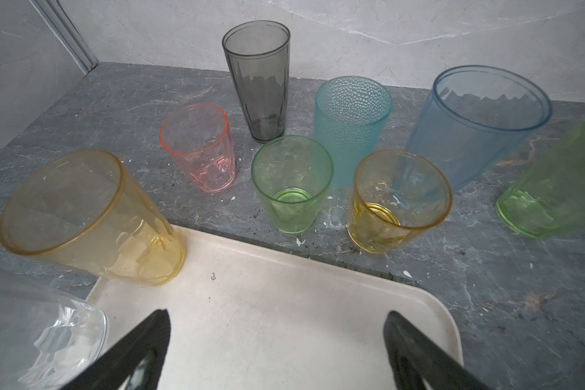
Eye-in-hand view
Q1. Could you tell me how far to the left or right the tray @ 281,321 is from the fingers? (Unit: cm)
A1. Right by 0.2 cm.

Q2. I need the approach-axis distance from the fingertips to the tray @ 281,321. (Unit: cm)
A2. 8.8 cm.

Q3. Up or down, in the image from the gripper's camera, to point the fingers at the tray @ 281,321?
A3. Down.

